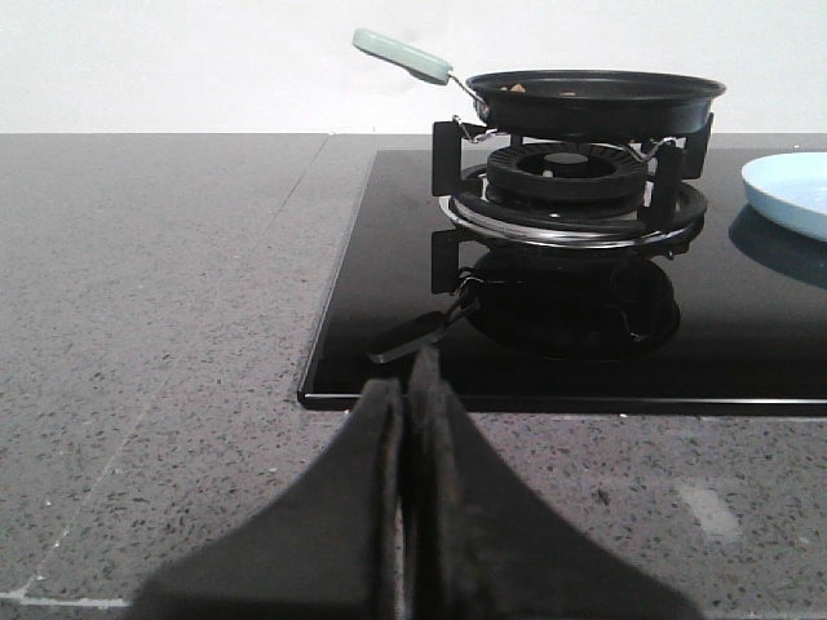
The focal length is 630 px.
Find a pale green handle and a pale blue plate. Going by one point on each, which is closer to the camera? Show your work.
Pale green handle: pixel (429, 67), depth ~ 39.2 cm
Pale blue plate: pixel (785, 184), depth ~ 46.9 cm
Compare the depths: 39.2 < 46.9
Closer: pale green handle
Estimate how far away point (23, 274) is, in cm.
37.0
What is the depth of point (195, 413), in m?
0.25
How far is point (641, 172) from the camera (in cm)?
39.9
